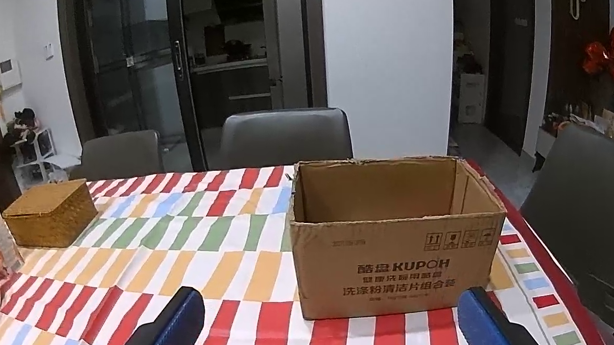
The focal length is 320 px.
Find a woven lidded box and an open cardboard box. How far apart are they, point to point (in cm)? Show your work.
Woven lidded box: pixel (52, 213), depth ≈ 48.5 cm
Open cardboard box: pixel (395, 257), depth ≈ 32.8 cm
Gap across the image ≈ 64.4 cm
Depth gap = 48.5 - 32.8 = 15.7 cm
Total distance = sqrt(gap across the image^2 + depth gap^2) = sqrt(64.4^2 + 15.7^2) = 66.3 cm
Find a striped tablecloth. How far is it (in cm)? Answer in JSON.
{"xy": [251, 342], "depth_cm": 35.5}
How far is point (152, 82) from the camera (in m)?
1.517
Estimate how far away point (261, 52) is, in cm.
332.8
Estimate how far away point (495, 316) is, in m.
0.089
